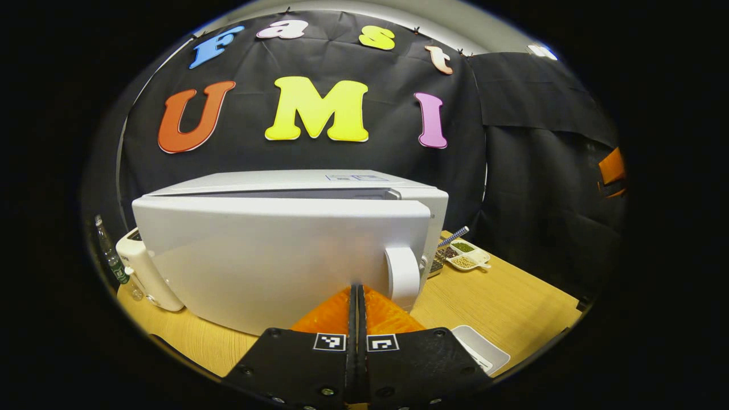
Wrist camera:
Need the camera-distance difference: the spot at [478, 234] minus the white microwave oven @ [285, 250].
77.0 centimetres
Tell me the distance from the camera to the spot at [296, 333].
6.3 centimetres
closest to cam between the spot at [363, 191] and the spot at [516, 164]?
the spot at [363, 191]
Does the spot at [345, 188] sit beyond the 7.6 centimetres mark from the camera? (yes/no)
yes
